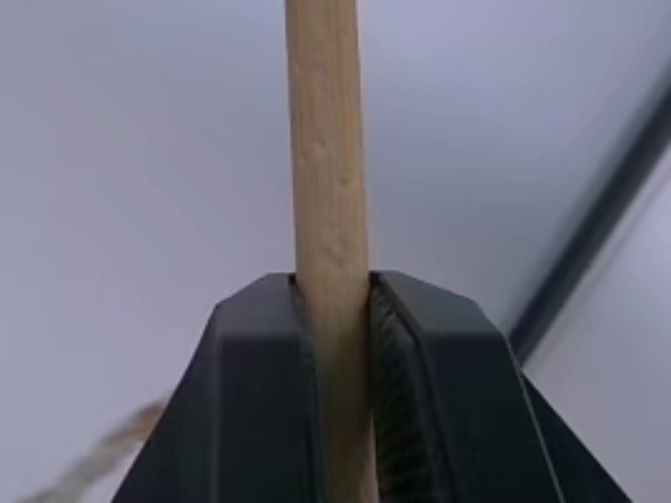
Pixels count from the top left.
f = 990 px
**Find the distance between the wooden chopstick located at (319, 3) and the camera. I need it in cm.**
About 9.7 cm

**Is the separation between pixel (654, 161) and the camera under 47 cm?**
No

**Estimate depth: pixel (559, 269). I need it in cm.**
About 107.9 cm

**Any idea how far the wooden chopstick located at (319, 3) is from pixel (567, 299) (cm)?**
About 97.3 cm

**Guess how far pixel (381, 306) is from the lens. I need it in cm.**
About 9.1 cm

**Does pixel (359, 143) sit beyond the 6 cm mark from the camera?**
Yes

